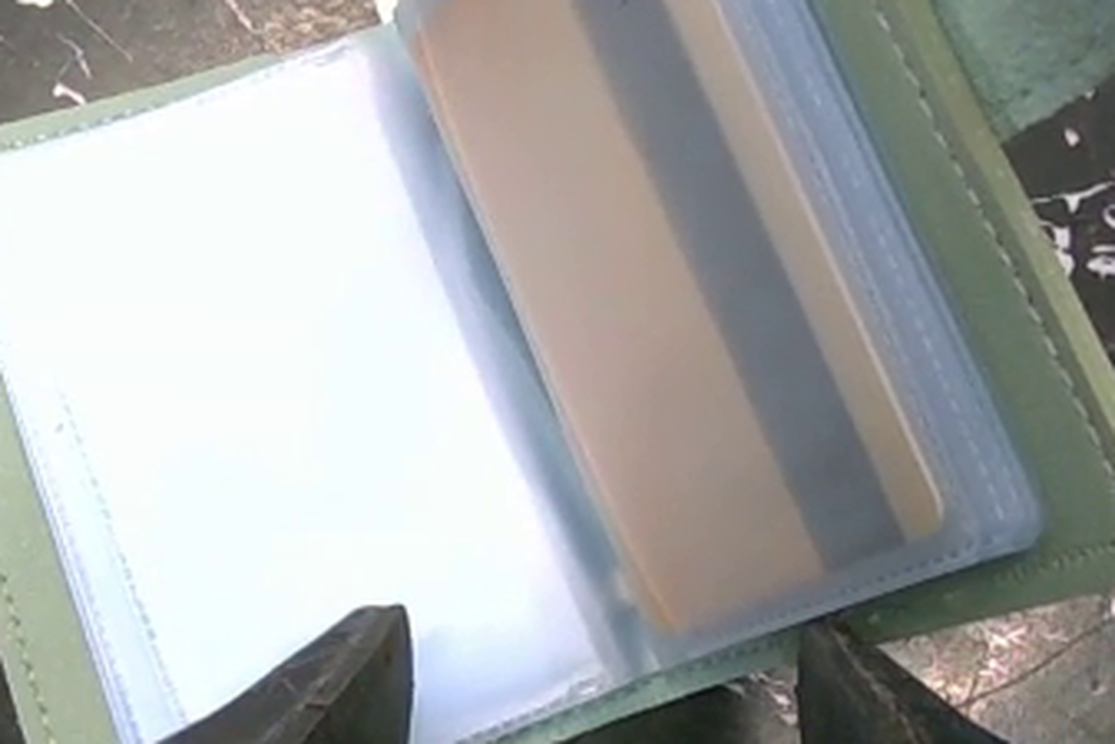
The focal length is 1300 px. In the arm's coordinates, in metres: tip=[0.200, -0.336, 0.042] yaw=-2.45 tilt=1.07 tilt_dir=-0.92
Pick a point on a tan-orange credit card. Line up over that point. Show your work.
Tan-orange credit card: at (696, 332)
Going straight down, the gripper lands at: (590, 660)
Gap right in the picture ~ 0.009 m
Gap up in the picture ~ 0.033 m
Picture right, in the arm's axes = (cos(yaw), sin(yaw)) = (cos(-2.45), sin(-2.45)) = (-0.770, -0.638)
Picture up, in the arm's axes = (-sin(yaw), cos(yaw)) = (0.638, -0.770)
Move = gap right * picture right + gap up * picture up = 0.009 * (-0.770, -0.638) + 0.033 * (0.638, -0.770) = (0.014, -0.031) m
New position = tip + move = (0.200, -0.336) + (0.014, -0.031) = (0.214, -0.367) m
Length of the move = sqrt(0.014**2 + (-0.031)**2) = 0.034 m
Lined up before moving (within 0.02 m)? 0.034 >= 0.02, so no
